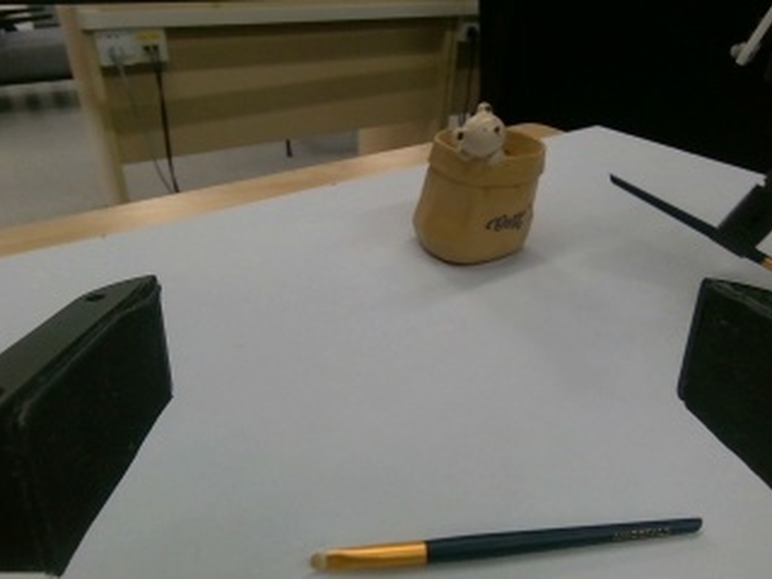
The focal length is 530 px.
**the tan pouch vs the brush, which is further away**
Measured from the camera, the farther of the tan pouch and the brush is the tan pouch.

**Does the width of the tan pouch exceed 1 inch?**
yes

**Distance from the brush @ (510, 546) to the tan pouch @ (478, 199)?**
Measured in 3D, the distance from the tan pouch to the brush is 8.4 inches.

